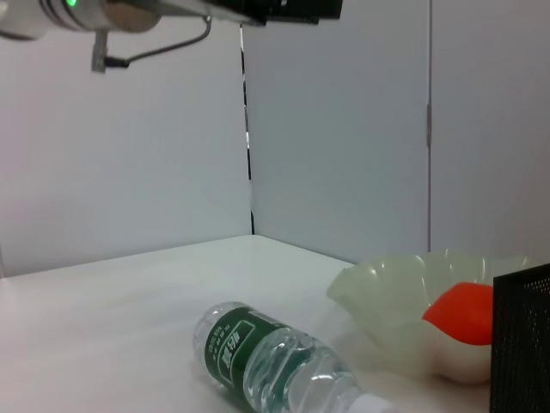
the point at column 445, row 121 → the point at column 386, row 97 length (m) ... 0.09
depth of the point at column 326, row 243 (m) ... 0.77
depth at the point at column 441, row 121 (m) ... 0.57
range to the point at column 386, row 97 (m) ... 0.63
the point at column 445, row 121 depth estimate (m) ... 0.56
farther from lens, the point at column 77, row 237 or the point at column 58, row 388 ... point at column 77, row 237
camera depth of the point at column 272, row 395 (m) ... 0.32
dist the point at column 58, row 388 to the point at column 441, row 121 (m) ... 0.45
